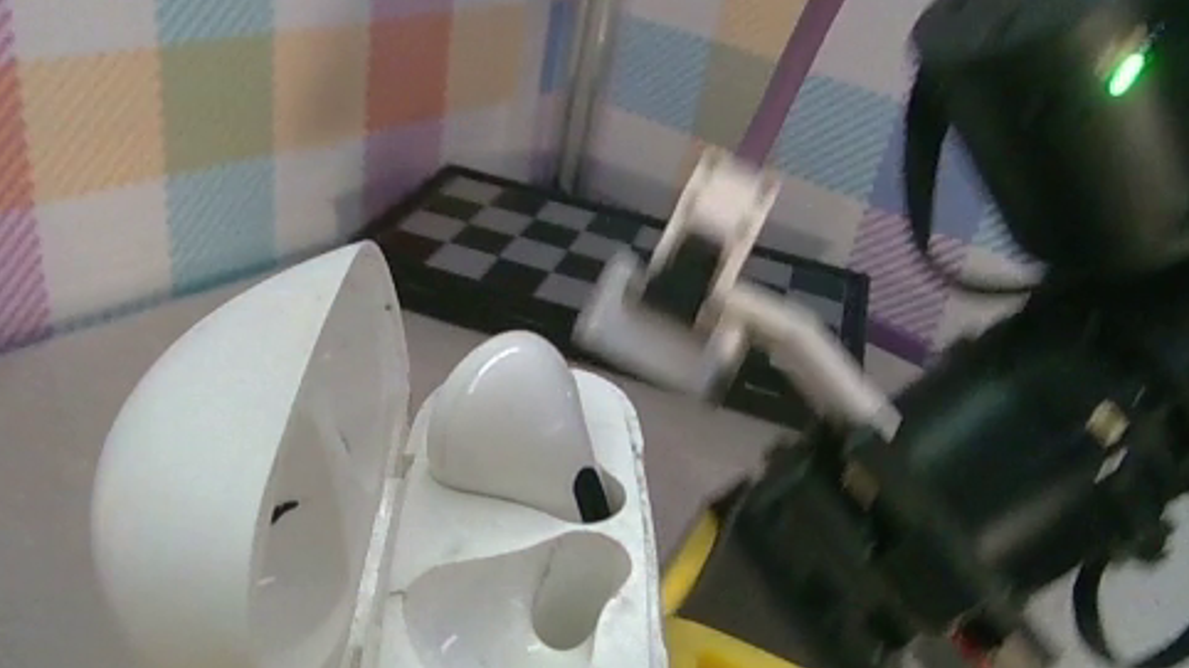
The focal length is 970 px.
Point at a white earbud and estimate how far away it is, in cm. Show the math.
Location: (509, 430)
Edges: (430, 459), (582, 418)
Size in the image = sqrt((582 - 430)**2 + (459 - 418)**2) = 157 px
True size ~ 1.3 cm
Distance from the camera = focal length * true size / size in the image = 970 * 1.3 / 157 = 8.0 cm
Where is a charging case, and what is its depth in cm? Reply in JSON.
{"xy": [294, 573], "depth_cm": 6.0}
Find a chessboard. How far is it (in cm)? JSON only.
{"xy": [492, 252], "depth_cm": 69.5}
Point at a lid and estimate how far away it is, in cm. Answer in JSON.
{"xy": [250, 449], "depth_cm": 5.6}
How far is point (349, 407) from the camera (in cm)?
7.3
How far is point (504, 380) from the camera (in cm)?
7.9
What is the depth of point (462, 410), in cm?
7.9
